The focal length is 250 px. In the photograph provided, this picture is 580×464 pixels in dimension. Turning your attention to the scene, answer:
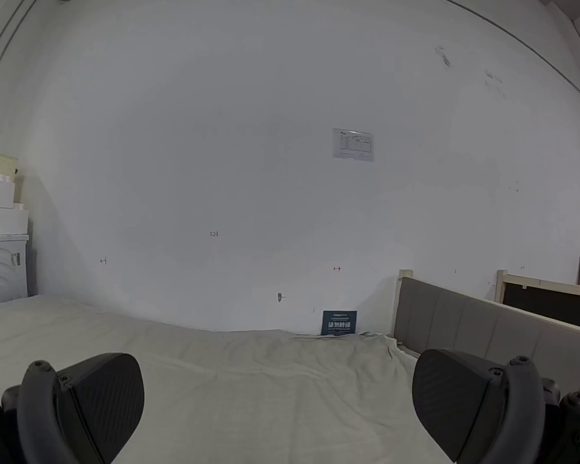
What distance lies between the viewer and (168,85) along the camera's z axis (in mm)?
1179

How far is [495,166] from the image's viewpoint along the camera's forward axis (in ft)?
4.338

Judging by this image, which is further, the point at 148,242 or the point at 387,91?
the point at 387,91

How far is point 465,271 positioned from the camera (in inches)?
50.80

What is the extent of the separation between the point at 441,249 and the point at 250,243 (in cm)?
105.2

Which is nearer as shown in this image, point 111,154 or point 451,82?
point 111,154

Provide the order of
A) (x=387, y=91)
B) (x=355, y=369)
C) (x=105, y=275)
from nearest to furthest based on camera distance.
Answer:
(x=355, y=369), (x=105, y=275), (x=387, y=91)

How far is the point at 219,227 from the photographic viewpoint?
1.196 m

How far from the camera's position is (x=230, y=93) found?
120.5cm

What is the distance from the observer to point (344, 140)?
4.087 ft

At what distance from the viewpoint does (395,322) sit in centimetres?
112.2

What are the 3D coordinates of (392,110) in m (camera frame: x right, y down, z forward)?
(0.588, -0.690, 1.269)

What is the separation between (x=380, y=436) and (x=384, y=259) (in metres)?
0.911

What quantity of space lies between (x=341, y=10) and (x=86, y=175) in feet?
6.347

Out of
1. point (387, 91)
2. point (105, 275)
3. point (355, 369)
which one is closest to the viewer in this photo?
point (355, 369)

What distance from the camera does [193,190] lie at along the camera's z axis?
46.80 inches

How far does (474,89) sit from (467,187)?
0.792 metres

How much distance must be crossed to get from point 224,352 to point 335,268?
25.60 inches

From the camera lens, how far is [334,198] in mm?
1238

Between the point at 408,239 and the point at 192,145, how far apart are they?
1.228 meters

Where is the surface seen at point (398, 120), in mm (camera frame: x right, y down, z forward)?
(619, -625, 1271)

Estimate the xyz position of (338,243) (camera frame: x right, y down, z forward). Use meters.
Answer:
(0.238, 0.058, 1.236)
